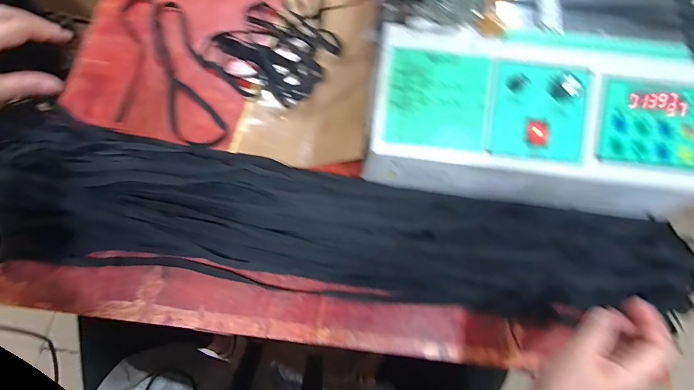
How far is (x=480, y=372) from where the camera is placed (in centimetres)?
54.3

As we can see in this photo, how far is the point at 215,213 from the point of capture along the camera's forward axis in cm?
44.1

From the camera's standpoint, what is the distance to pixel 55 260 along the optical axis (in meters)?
0.452

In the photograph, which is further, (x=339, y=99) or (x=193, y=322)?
(x=339, y=99)

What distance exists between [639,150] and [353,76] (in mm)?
361

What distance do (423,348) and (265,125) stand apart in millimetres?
396

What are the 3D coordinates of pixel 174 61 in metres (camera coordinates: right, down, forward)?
(-0.288, -0.223, 0.563)

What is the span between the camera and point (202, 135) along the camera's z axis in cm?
52.4

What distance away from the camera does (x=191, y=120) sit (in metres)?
0.532

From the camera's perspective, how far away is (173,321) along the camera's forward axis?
448mm

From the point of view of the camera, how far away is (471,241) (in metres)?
0.446

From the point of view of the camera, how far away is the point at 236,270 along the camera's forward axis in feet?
1.534

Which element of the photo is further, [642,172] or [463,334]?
[463,334]

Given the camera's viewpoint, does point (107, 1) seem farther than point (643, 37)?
Yes

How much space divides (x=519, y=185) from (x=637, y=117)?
14.5 centimetres

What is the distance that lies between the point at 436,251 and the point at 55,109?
1.958 feet

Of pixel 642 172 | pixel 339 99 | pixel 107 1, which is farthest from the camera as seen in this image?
pixel 107 1

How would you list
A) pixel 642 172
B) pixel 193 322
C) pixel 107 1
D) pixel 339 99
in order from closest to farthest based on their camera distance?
pixel 642 172 → pixel 193 322 → pixel 339 99 → pixel 107 1

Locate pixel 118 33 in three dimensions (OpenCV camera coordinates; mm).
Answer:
(-381, -270, 560)

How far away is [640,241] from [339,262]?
39.3cm

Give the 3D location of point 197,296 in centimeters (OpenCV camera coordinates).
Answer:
(-20.2, 13.7, 45.9)

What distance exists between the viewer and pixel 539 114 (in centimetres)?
40.1

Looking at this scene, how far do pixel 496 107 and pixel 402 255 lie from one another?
0.683 ft
